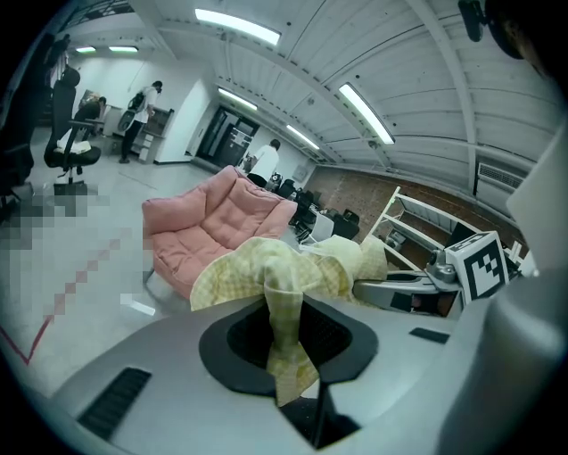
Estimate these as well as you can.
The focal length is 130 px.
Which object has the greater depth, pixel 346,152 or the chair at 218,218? pixel 346,152
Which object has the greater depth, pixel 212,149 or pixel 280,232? pixel 212,149
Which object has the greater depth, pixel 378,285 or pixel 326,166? pixel 326,166
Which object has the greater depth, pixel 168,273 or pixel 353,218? pixel 353,218
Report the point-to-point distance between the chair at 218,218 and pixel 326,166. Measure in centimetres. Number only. 507
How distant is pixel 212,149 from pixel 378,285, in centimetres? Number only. 607
